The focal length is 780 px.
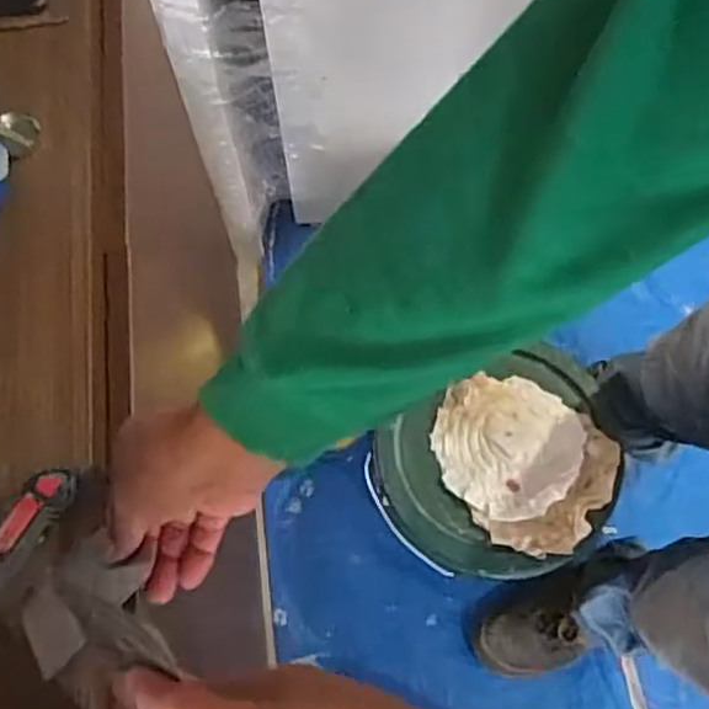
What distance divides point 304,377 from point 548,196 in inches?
5.40

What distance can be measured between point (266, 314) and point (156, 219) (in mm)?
746

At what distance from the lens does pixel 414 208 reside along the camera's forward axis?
319 mm

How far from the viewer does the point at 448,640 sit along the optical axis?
1219 mm

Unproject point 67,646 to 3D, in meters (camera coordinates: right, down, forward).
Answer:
(-0.169, 0.171, 0.458)

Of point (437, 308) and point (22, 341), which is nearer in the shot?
point (437, 308)

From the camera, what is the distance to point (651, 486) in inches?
51.99

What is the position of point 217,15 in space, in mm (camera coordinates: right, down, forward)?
(-157, -386, 870)

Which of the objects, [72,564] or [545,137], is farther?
[72,564]

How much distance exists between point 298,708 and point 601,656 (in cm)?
101.6

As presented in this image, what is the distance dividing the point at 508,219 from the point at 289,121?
0.90 m

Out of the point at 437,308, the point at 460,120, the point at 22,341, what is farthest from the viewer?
the point at 22,341

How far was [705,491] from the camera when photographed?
1.29 metres

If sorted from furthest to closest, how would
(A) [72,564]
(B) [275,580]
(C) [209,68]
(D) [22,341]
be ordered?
(B) [275,580] → (C) [209,68] → (D) [22,341] → (A) [72,564]

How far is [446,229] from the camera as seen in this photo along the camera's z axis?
312mm

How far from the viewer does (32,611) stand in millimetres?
473

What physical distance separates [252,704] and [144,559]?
18.2 centimetres

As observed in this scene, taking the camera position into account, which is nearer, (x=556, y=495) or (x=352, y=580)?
(x=556, y=495)

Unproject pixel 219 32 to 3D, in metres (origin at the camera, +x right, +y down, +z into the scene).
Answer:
(-0.158, -0.376, 0.894)

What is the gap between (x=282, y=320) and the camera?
363 mm

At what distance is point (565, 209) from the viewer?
0.29m

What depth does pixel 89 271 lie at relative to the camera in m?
0.61

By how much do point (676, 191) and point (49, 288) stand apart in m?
0.47
